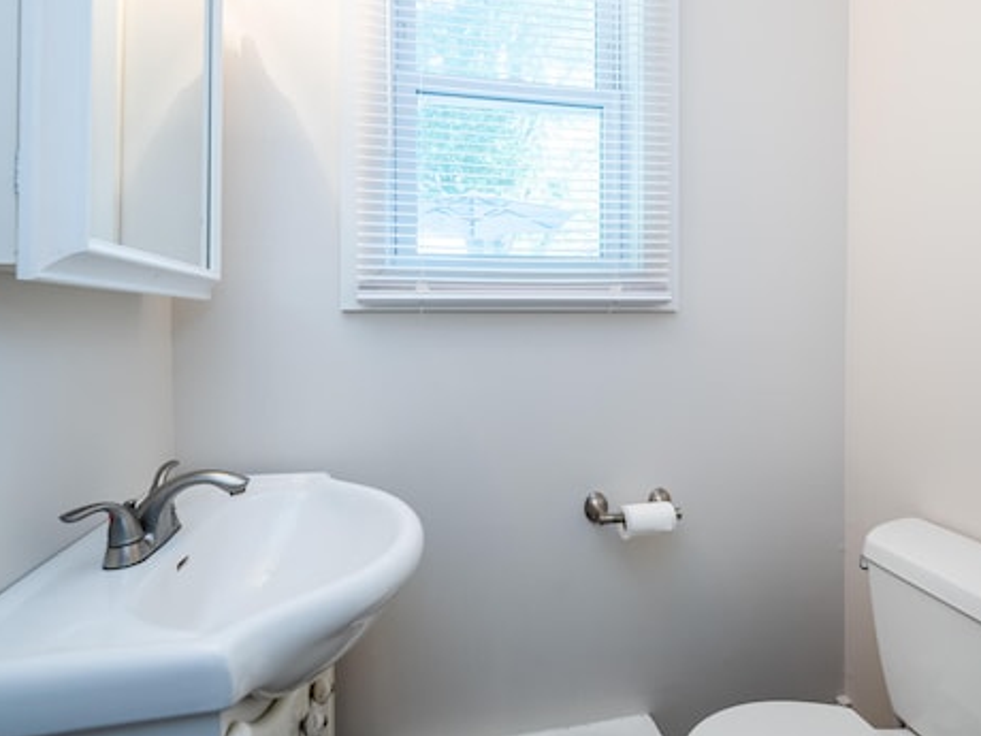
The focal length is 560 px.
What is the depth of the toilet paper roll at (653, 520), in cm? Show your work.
Edge pixels: (622, 524), (679, 515)
True span ≈ 13.0 cm
Span in pixels = √((679 - 622)² + (524 - 515)²) = 58 px
Distance from the camera = focal length × true span / span in pixels = 560 × 13.0 / 58 = 125.5 cm
